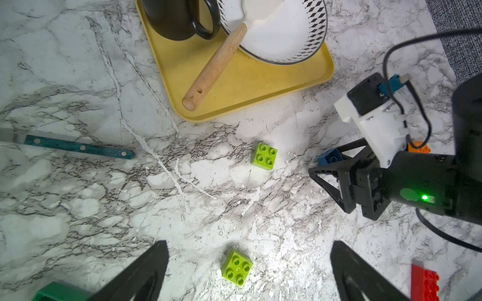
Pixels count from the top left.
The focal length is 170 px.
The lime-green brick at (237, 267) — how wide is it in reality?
3.3 centimetres
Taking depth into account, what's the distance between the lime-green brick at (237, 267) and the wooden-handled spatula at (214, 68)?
22.7 centimetres
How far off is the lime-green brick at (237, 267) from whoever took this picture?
22.1 centimetres
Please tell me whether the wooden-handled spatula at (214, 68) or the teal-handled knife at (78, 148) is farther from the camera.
The teal-handled knife
